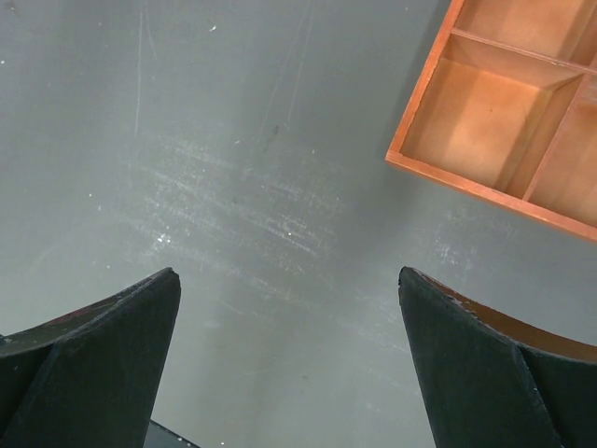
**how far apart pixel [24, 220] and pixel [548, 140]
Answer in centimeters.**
47.4

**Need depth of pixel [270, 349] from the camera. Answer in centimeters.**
32.4

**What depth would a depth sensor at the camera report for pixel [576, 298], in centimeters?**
26.3

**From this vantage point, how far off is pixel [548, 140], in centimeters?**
22.6

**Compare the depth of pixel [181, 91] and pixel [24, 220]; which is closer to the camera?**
pixel [181, 91]

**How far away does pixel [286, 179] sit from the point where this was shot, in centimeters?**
30.9

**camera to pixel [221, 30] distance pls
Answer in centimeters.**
31.3

